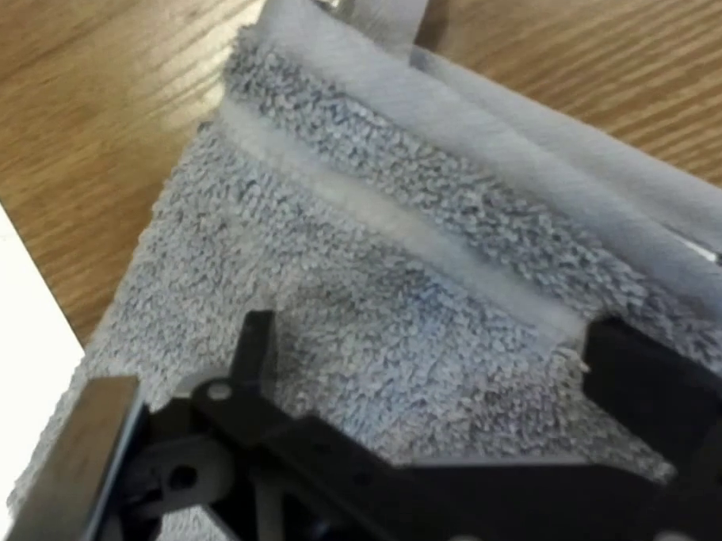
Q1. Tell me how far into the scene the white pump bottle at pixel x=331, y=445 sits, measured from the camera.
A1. No white pump bottle in view, so I can't say.

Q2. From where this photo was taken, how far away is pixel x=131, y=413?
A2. about 10.4 centimetres

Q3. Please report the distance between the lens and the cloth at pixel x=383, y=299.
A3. about 16.1 centimetres

